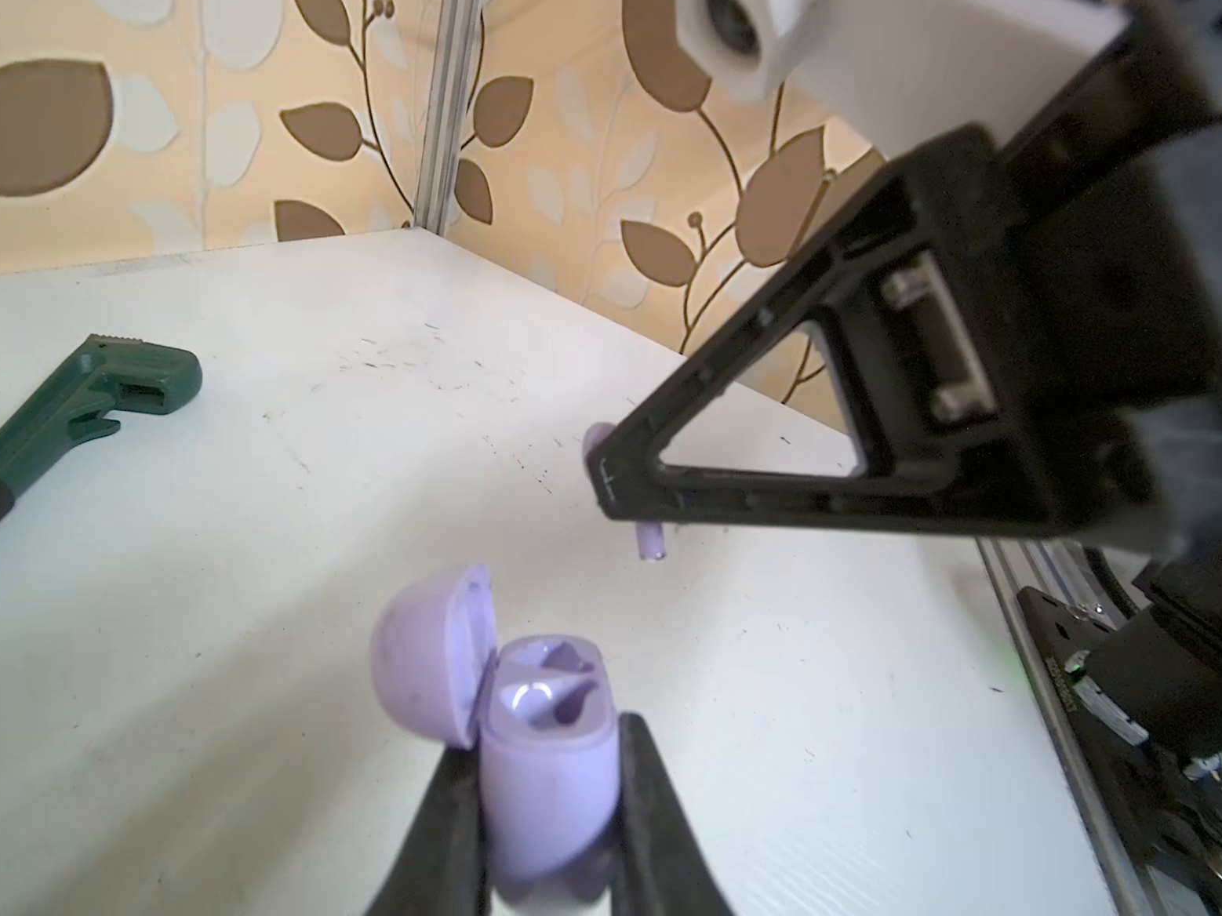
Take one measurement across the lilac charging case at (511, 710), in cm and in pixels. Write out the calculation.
Real size: about 2.5 cm
Edge pixels: (456, 746), (599, 653)
Size in pixels = sqrt((599 - 456)^2 + (746 - 653)^2) = 171 px
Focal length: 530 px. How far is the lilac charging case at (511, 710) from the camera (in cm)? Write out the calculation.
Distance from the camera = focal length * real size / size in pixels = 530 * 2.5 / 171 = 7.7 cm
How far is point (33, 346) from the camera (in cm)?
31.2
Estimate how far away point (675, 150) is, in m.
0.607
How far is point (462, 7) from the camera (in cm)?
63.0
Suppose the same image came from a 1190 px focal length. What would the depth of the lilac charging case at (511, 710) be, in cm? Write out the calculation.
Distance from the camera = focal length * real size / size in pixels = 1190 * 2.5 / 171 = 17.4 cm
